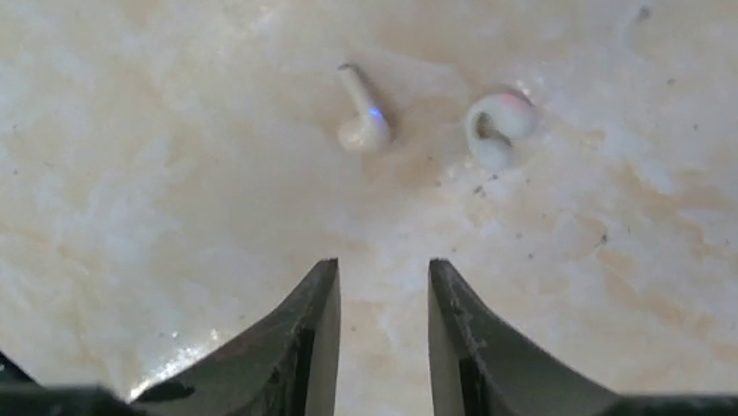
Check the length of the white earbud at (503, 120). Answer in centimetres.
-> 2.7 cm
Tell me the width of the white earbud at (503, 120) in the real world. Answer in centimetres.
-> 1.9 cm
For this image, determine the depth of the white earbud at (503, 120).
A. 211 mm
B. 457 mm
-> A
